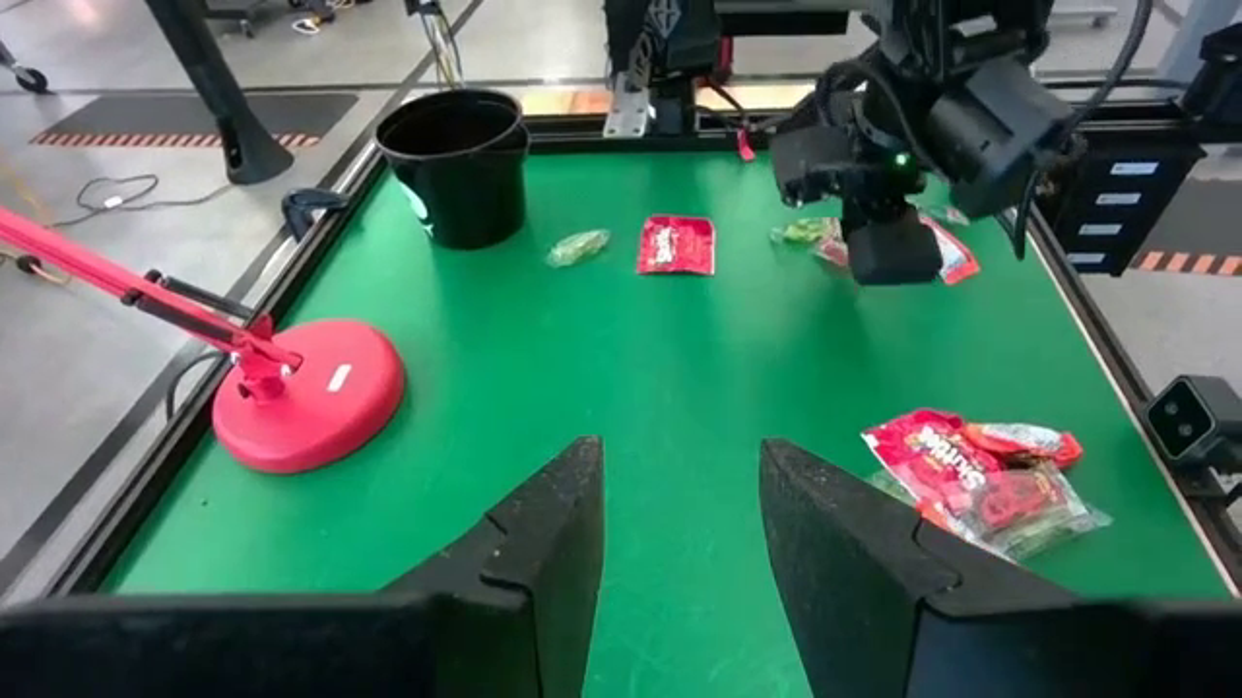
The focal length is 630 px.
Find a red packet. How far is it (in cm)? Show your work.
Pixel: (680, 239)
Opposite edges: (641, 243), (713, 246)
Size in pixels = sqrt((713 - 641)^2 + (246 - 243)^2) = 72 px
True size ≈ 7.1 cm
Depth = focal length * true size / size in pixels = 630 * 7.1 / 72 = 62.1 cm
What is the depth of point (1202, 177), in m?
2.01
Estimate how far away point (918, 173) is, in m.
0.45
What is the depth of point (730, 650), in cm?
36.3
